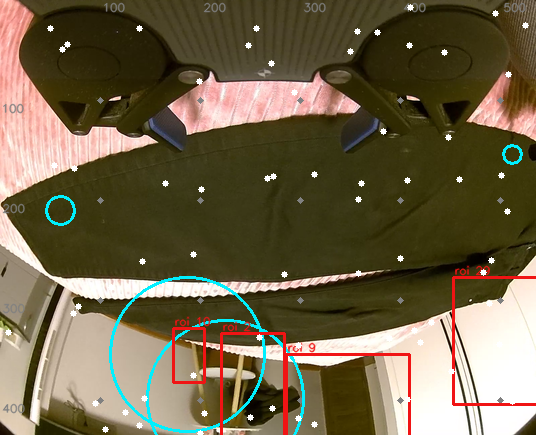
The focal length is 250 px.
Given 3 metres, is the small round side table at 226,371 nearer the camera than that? Yes
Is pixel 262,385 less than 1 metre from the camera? No
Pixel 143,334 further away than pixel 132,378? Yes
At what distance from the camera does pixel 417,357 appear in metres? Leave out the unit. 0.987
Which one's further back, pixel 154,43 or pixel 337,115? pixel 337,115
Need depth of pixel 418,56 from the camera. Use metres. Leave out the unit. 0.042
